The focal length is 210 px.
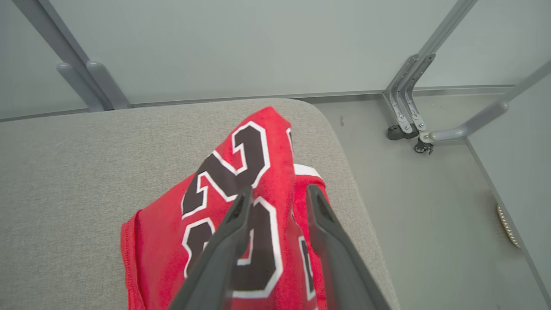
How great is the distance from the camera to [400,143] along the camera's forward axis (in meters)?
0.854

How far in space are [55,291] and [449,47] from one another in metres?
1.113

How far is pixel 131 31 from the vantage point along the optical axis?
0.485m

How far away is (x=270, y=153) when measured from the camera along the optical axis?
0.125 m

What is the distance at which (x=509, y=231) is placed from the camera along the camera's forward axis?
723 millimetres

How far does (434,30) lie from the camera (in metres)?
0.633

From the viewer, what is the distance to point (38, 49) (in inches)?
18.37

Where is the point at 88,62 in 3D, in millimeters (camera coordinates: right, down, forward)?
(-467, -280, 520)

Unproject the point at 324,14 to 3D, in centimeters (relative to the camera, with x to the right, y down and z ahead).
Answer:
(12.8, -40.6, 53.8)

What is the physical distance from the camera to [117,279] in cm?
21.4

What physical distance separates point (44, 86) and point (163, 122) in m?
0.537

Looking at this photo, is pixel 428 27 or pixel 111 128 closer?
pixel 111 128

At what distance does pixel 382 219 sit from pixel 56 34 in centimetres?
100.8

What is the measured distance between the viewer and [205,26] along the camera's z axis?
0.509 metres

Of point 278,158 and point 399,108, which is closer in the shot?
point 278,158

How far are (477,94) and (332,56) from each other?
37.14 inches

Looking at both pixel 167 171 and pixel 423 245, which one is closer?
pixel 167 171

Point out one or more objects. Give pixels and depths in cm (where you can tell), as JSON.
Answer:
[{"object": "grey floor", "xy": [430, 224], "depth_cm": 72.1}, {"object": "garment", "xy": [258, 172]}]
